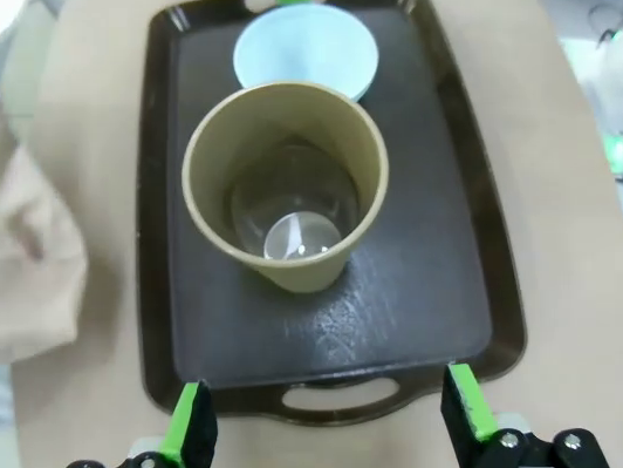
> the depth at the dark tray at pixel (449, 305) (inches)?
approximately 12.5 in
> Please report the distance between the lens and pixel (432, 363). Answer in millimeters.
approximately 303 mm
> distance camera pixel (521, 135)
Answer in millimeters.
approximately 362 mm
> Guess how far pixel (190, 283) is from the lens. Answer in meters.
approximately 0.327 m
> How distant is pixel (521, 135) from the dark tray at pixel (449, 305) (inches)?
approximately 7.1 in
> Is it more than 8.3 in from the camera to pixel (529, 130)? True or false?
true
